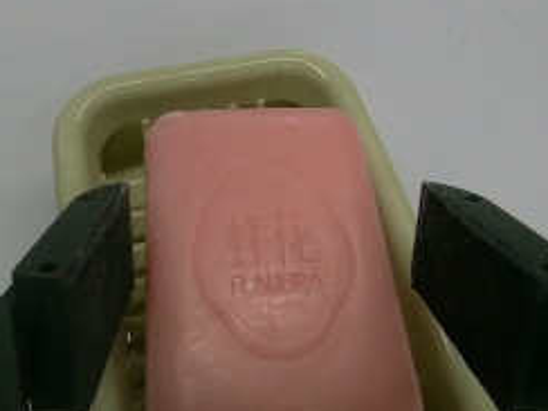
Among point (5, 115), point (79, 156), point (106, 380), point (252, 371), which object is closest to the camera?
point (252, 371)

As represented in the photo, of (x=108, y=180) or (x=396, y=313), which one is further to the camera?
(x=108, y=180)

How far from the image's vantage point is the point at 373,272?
3.75 inches

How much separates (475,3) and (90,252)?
19.5 centimetres

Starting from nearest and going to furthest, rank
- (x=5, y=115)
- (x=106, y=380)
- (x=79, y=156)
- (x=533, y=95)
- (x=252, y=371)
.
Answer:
(x=252, y=371), (x=106, y=380), (x=79, y=156), (x=5, y=115), (x=533, y=95)

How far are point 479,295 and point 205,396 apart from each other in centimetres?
4.6

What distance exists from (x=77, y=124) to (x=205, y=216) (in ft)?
0.161

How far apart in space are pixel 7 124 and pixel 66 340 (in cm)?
11.8

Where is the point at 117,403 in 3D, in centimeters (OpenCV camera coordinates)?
(-3.2, 4.0, 9.7)

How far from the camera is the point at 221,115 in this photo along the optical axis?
0.113 metres

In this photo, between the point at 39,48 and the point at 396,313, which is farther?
the point at 39,48

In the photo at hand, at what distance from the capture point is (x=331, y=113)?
118 millimetres

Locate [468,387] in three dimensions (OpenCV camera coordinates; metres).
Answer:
(0.041, 0.038, 0.109)

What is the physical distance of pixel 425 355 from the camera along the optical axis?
10.3cm

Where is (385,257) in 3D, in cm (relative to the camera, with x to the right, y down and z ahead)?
(1.9, 0.9, 8.8)

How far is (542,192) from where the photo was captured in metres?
0.169

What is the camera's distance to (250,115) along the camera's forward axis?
0.113 metres

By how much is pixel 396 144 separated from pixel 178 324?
10.8 centimetres

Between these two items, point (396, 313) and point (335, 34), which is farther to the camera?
point (335, 34)

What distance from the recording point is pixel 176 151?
0.347ft

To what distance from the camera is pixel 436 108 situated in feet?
0.587

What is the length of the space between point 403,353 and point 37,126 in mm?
134

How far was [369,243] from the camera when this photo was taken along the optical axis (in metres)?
0.101
